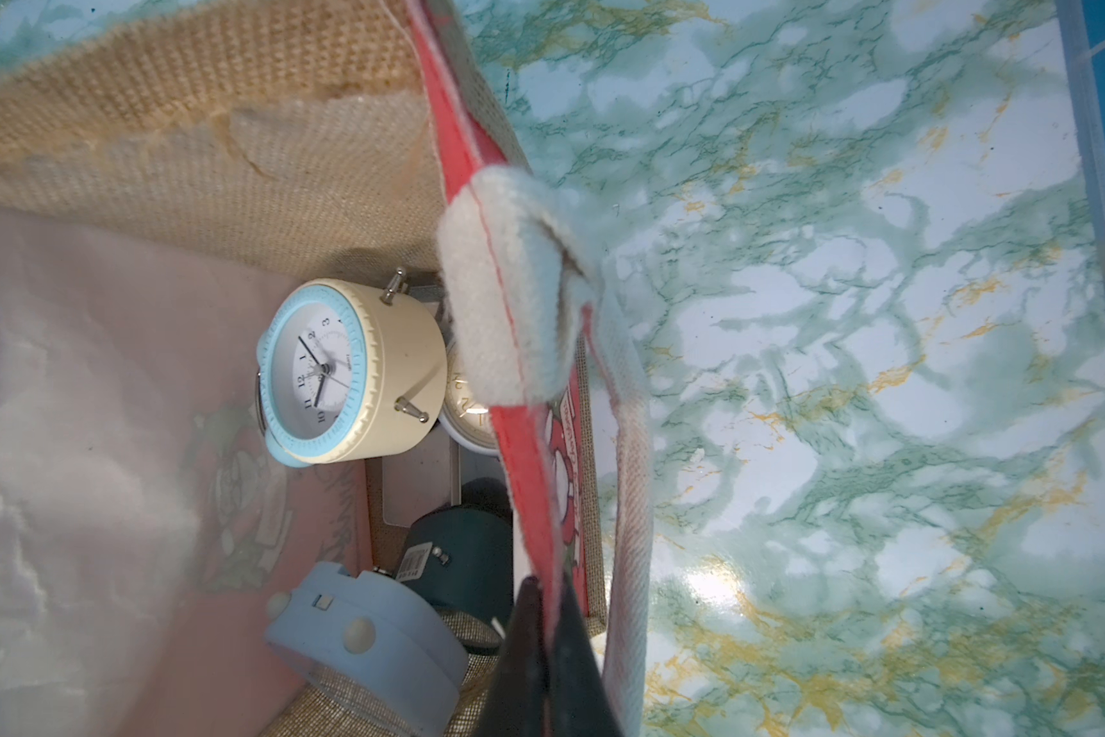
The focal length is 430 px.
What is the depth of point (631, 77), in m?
0.306
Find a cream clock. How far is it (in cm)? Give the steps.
Position in the image: (352, 365)
Endpoints: (338, 280), (362, 457)
Apparent span = sqrt((362 - 338)^2 + (457 - 280)^2) = 179 px
True span: about 7.5 cm
Distance from the camera = focal length * true span / apparent span = 430 * 7.5 / 179 = 18.0 cm
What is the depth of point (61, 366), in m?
0.142
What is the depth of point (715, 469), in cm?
29.0
